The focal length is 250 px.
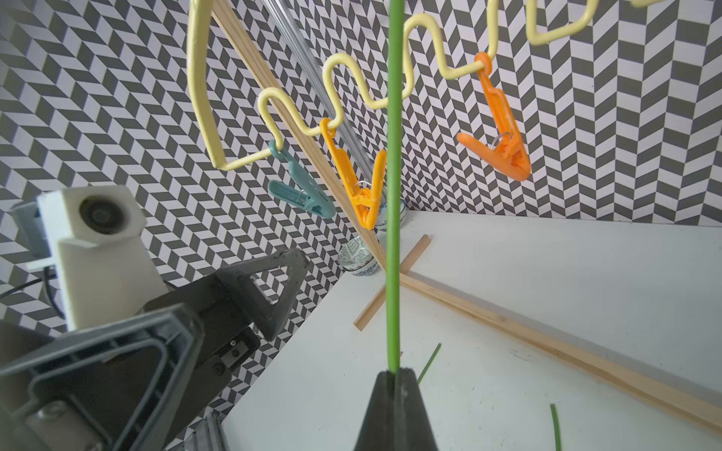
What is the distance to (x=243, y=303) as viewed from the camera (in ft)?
0.633

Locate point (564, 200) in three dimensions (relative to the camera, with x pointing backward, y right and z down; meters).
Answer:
(-0.472, 0.348, -0.062)

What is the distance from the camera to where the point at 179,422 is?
0.442 feet

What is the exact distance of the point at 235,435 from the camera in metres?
0.514

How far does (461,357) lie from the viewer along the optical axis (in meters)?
0.399

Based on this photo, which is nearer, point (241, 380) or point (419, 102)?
point (419, 102)

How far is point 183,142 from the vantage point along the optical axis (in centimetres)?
52.6

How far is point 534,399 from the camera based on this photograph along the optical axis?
322mm

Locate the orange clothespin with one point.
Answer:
[504, 153]

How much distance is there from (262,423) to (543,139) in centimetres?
71.8

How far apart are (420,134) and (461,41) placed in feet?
0.661

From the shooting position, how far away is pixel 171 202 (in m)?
0.525

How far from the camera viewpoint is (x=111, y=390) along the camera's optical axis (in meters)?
0.111

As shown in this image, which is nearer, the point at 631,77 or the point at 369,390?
the point at 631,77

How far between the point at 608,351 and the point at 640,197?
237 millimetres

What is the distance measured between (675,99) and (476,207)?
0.354 m

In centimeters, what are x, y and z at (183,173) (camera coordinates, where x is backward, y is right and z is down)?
(-53.2, -41.2, -12.1)
